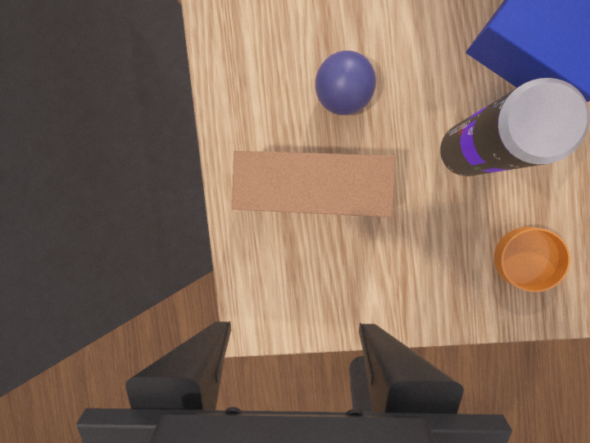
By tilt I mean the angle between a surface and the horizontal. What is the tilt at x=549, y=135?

0°

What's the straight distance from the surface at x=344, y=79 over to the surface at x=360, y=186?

9 centimeters

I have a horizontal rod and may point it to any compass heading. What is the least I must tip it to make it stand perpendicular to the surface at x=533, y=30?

90°

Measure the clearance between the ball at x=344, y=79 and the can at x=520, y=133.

8 centimeters

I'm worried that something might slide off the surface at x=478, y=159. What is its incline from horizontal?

90°

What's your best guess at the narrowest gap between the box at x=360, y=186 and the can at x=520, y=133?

5 centimeters

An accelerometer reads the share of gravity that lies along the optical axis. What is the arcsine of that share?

82°

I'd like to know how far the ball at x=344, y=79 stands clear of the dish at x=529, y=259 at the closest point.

19 centimeters

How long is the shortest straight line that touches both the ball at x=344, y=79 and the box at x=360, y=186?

4 centimeters

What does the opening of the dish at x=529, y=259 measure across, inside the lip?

6 centimeters

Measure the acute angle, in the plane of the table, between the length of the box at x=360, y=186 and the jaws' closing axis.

2°

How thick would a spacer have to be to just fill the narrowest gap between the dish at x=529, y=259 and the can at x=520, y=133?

7 centimeters

